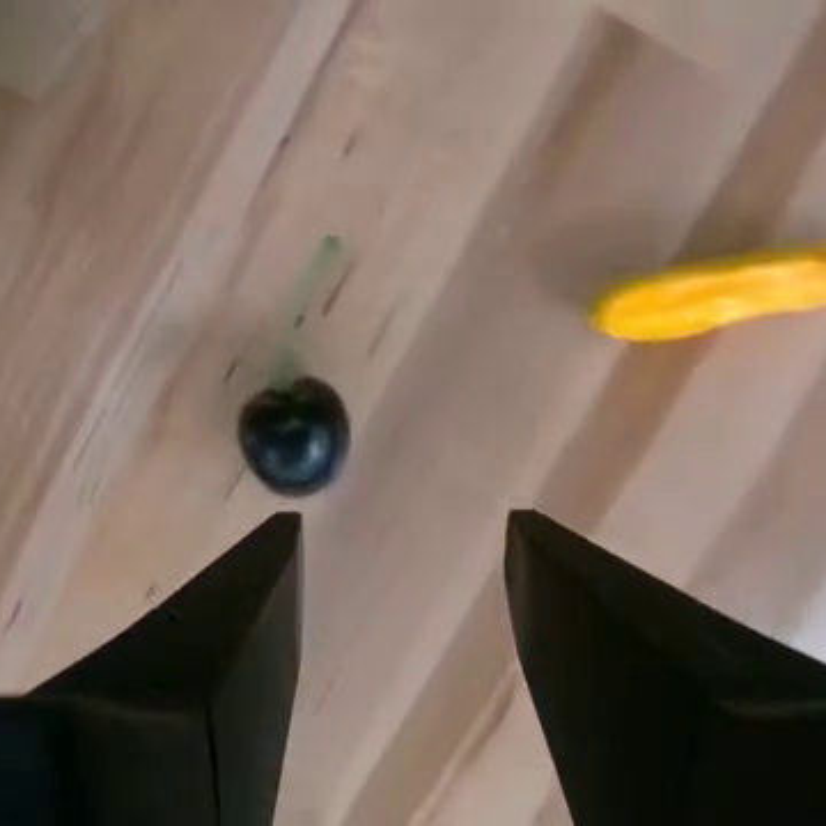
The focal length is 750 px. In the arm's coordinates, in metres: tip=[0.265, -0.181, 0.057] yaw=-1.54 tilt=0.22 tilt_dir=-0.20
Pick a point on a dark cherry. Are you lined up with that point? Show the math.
Dark cherry: at (292, 416)
Spot straight below the gripper: (375, 453)
Offset right in the image ≈ -0.019 m
Offset up in the image ≈ 0.012 m
Image right, in the arm's axes = (cos(yaw), sin(yaw)) = (cos(-1.54), sin(-1.54)) = (0.031, -1.000)
Image up, in the arm's axes = (-sin(yaw), cos(yaw)) = (1.000, 0.031)
Move = offset right × image right + offset up × image up = -0.019 × (0.031, -1.000) + 0.012 × (1.000, 0.031) = (0.011, 0.019) m
Goal = tip + move = (0.265, -0.181) + (0.011, 0.019) = (0.276, -0.162) m
Length of the move = √(0.011² + 0.019²) = 0.022 m
Lined up (within 0.02 m)? 0.022 ≥ 0.02, so no
